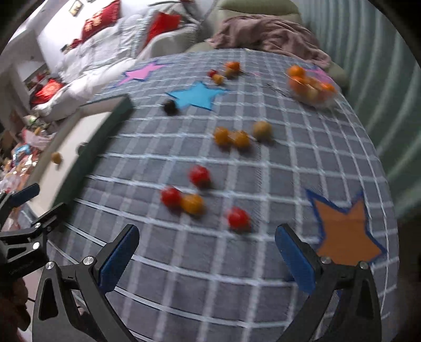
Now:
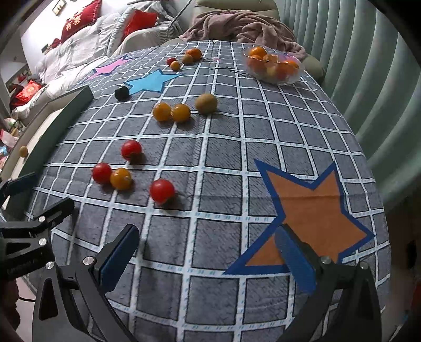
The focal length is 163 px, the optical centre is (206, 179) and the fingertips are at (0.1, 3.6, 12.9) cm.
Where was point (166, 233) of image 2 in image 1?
[240, 254]
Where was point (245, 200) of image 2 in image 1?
[299, 225]
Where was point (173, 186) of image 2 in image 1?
[246, 214]
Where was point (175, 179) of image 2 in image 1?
[246, 207]
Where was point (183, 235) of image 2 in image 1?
[254, 255]
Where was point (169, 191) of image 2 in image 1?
[244, 219]
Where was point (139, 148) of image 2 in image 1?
[208, 174]
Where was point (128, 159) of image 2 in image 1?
[197, 184]
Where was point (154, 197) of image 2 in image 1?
[232, 224]
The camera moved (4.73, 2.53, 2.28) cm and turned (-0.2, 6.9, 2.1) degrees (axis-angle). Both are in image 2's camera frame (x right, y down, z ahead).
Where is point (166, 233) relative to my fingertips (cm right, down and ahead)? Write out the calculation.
In image 1: (240, 254)
Lens distortion: too large to triangulate
Estimated depth ≈ 11.5 cm
Right of the camera ≈ -3.0 cm
Down from the camera ≈ 4.0 cm
From the fingertips = (right, down, depth) − fingertips = (-3.0, 4.0, 11.5) − (0.1, 3.6, 12.9) = (-3.1, 0.4, -1.4) cm
Between the fingers? maybe
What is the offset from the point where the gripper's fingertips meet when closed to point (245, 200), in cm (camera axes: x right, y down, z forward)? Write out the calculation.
In image 1: (299, 225)
Lens distortion: too large to triangulate
Estimated depth ≈ 12.8 cm
Right of the camera = (x − centre x) × depth ÷ focal length = (245 − 206) × 12.8 ÷ 163 = 3.1 cm
Down from the camera = (y − centre y) × depth ÷ focal length = (200 − 179) × 12.8 ÷ 163 = 1.6 cm
From the fingertips = (right, down, depth) − fingertips = (3.1, 1.6, 12.8) − (0.1, 3.6, 12.9) = (3.0, -2.0, -0.1) cm
Between the fingers? no
